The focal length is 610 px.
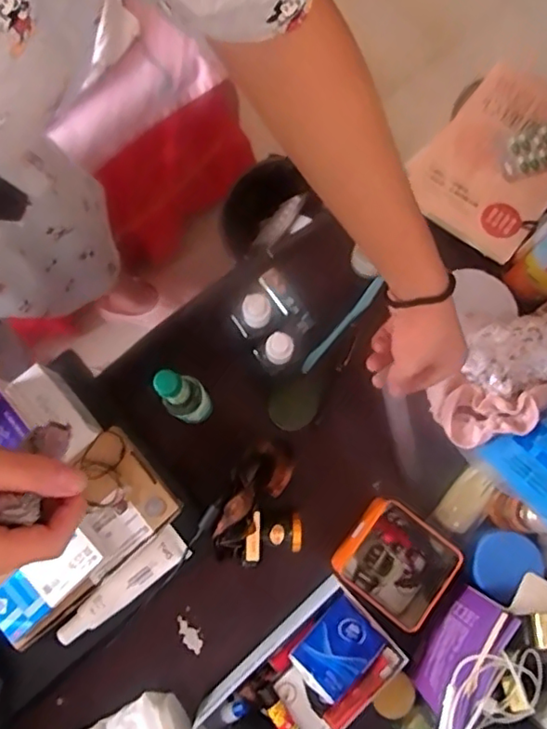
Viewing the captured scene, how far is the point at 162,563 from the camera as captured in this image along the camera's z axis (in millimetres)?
601

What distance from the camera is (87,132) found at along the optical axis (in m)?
1.022

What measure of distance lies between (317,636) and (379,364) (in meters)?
0.256

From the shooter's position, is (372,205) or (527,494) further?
(527,494)

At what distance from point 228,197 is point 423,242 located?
0.930 meters

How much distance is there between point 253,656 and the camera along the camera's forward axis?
59.1 cm

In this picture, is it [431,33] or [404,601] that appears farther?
[431,33]

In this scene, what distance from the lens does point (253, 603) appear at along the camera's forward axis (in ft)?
2.057

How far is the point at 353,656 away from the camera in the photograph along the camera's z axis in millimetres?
558

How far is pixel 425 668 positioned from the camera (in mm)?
561

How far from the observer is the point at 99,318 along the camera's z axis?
54.43 inches

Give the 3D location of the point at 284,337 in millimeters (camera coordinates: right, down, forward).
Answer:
(10, -24, 538)

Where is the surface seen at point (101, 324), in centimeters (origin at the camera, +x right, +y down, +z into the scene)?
(-39.4, -9.3, 138.1)

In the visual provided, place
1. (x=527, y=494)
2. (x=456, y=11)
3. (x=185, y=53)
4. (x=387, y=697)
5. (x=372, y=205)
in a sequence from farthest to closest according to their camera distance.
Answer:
(x=456, y=11), (x=185, y=53), (x=387, y=697), (x=527, y=494), (x=372, y=205)

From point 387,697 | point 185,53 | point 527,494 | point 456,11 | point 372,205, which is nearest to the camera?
point 372,205

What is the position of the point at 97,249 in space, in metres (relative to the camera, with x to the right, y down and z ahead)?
(-0.223, -0.146, 0.765)

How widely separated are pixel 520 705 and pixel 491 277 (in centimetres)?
42.6

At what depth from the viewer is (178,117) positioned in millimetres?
1094

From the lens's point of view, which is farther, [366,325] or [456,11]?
[456,11]

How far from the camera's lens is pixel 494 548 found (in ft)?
1.946

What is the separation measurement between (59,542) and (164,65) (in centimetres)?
93.0

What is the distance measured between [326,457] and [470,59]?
133.3cm

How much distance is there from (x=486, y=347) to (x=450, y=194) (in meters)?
0.184
